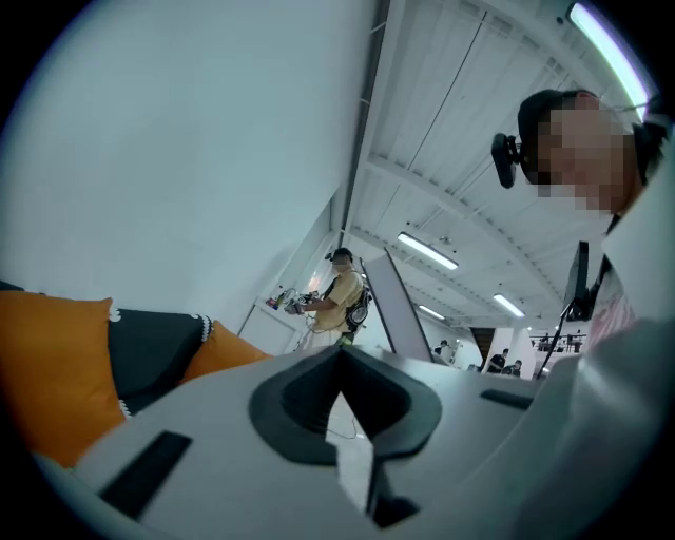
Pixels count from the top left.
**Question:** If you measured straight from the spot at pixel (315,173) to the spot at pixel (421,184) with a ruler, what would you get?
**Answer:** ~45.3 inches

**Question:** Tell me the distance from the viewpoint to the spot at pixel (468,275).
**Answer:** Roughly 91.6 inches from the viewpoint.

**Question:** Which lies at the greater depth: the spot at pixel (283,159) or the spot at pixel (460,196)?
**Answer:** Probably the spot at pixel (460,196).

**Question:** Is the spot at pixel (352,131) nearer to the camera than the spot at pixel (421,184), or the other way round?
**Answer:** The spot at pixel (352,131) is closest.

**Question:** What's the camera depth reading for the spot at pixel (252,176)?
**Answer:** The depth is 20.6 inches.

